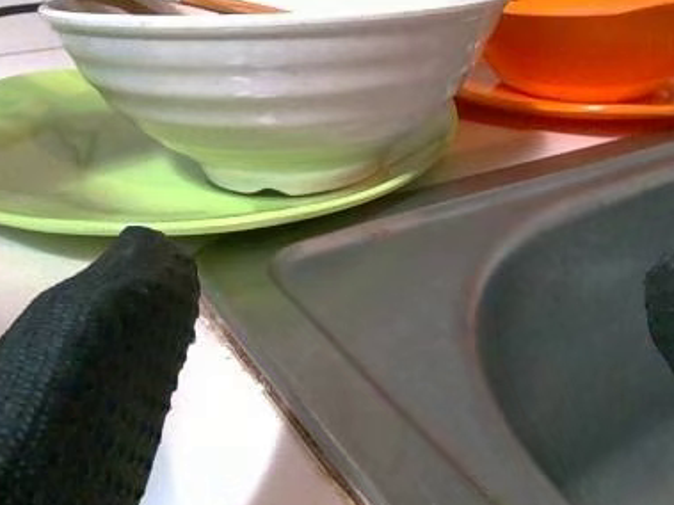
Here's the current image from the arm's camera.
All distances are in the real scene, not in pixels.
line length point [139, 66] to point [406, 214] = 0.100 metres
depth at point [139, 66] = 0.199 metres
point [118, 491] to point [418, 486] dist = 0.070 metres
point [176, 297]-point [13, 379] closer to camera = point [13, 379]
